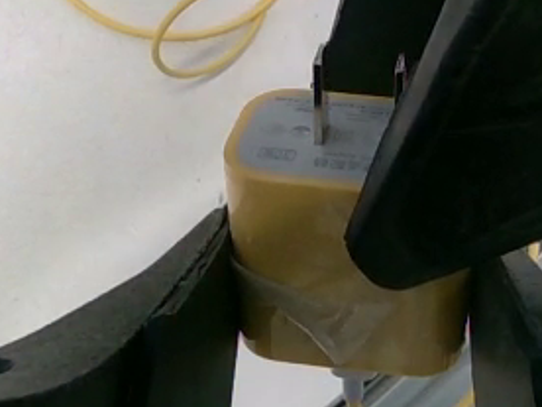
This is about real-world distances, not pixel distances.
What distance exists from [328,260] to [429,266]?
2.0 centimetres

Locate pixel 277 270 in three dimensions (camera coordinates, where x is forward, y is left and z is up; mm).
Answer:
(125, -1, -10)

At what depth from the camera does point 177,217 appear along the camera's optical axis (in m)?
0.350

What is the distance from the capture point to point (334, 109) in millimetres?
131

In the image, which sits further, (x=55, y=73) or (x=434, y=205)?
(x=55, y=73)

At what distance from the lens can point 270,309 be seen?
0.130 metres

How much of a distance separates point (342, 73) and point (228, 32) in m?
0.229

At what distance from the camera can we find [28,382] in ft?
0.242

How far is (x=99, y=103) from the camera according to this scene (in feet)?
1.114

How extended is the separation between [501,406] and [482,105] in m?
0.039

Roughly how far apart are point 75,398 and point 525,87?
5.8 centimetres

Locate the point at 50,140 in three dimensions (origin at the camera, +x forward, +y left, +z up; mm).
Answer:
(334, 90, 27)

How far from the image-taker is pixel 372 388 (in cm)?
37.9

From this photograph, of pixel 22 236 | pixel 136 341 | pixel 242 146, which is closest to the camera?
pixel 136 341

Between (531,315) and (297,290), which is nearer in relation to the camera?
(531,315)

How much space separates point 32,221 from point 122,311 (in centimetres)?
24.6

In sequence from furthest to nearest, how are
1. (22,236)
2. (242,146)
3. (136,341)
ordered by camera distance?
1. (22,236)
2. (242,146)
3. (136,341)

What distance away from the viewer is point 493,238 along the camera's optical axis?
0.338 feet

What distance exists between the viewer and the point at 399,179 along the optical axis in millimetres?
98

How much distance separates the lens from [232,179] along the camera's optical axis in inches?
4.71

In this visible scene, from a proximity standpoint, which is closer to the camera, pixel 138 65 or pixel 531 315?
pixel 531 315

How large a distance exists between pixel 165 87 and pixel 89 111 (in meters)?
0.034

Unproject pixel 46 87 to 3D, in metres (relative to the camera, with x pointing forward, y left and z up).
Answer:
(0.333, 0.092, 0.049)
